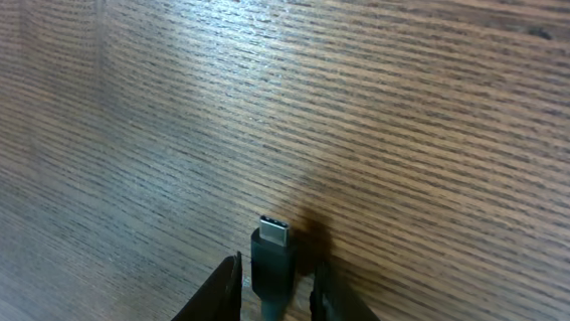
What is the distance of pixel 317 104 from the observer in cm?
8.2

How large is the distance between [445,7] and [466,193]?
1.62 inches

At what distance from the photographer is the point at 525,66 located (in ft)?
0.213

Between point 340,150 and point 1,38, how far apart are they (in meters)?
0.131

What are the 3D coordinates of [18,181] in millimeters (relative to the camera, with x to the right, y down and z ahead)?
(-116, 9, 138)

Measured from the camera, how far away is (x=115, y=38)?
9.9cm

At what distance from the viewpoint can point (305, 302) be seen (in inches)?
4.00

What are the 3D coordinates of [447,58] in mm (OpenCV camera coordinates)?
(35, -22, 69)

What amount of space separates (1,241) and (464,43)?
20.9cm

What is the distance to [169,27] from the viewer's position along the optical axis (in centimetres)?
9.1

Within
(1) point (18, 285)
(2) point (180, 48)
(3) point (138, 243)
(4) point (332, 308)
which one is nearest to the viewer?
(4) point (332, 308)

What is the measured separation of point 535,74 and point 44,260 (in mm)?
192

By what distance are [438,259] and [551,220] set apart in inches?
0.99

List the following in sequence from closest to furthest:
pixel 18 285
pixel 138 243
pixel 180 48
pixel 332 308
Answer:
pixel 332 308 → pixel 180 48 → pixel 138 243 → pixel 18 285

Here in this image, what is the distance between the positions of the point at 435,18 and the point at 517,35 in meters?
0.016

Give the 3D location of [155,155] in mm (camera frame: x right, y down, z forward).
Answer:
(-43, -2, 106)

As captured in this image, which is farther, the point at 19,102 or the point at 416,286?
the point at 19,102

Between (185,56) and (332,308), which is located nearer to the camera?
(332,308)

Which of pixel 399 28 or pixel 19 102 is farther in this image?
pixel 19 102

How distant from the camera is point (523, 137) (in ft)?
0.225

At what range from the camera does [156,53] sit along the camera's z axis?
0.095 m

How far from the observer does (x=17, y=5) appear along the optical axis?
0.109 metres

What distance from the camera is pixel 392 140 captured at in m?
0.078
